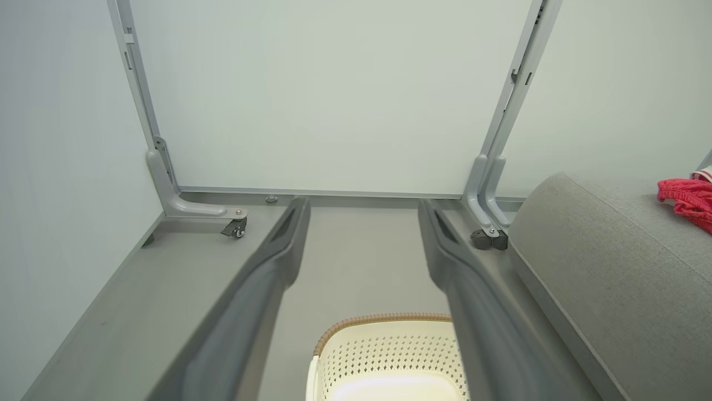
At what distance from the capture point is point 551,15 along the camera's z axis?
677 millimetres

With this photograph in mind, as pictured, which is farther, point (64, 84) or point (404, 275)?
point (404, 275)

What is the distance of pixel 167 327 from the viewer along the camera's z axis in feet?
1.792

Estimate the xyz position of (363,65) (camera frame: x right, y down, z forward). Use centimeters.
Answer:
(2.0, -32.2, 69.5)

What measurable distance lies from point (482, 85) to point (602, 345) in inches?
25.46

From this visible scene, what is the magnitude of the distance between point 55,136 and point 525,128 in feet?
3.572

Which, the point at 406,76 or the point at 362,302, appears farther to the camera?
the point at 406,76

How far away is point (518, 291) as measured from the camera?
705 mm

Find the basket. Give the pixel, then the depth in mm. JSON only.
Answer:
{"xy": [389, 356], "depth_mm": 487}

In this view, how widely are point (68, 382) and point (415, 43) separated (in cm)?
99.9

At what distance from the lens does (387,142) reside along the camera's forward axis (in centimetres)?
81.7

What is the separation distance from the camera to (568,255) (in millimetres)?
530

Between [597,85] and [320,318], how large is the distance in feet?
3.319

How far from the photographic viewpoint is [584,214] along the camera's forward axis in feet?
1.703

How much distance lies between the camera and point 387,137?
809mm

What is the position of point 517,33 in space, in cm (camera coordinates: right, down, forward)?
(42.0, -41.4, 69.3)

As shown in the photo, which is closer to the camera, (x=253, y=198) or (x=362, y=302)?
(x=362, y=302)

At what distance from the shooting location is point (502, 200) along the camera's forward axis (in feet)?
3.224
